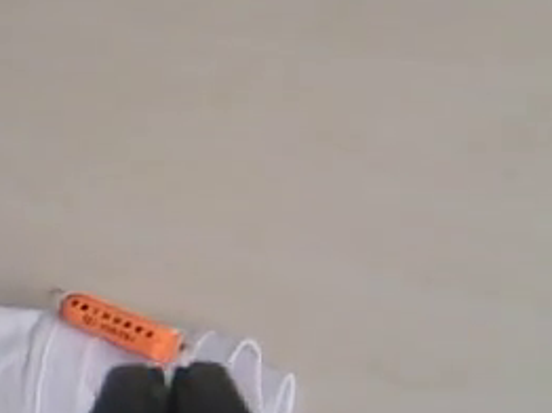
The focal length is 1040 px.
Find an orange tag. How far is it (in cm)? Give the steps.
Location: (133, 331)
Edge pixels: (62, 299), (177, 352)
Span in the image = sqrt((177 - 62)^2 + (352 - 299)^2) = 127 px
Real span ≈ 5.9 cm
Distance from the camera = focal length * real span / span in the image = 1040 * 5.9 / 127 = 48.3 cm
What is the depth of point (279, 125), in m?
0.498
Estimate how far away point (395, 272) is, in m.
0.439
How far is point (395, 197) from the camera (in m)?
0.458
